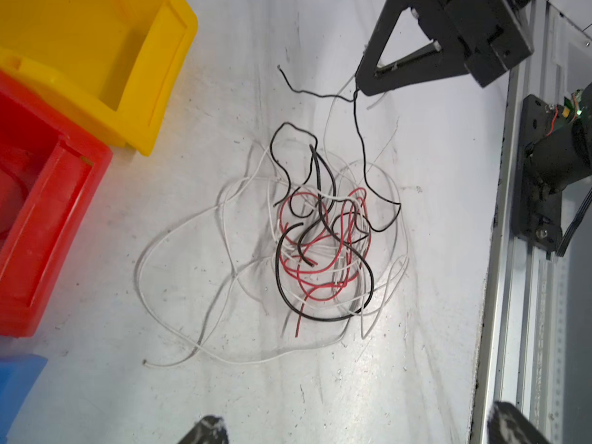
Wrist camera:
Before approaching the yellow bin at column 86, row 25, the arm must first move 193 mm to the left and 117 mm up.
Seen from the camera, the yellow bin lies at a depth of 245 mm.
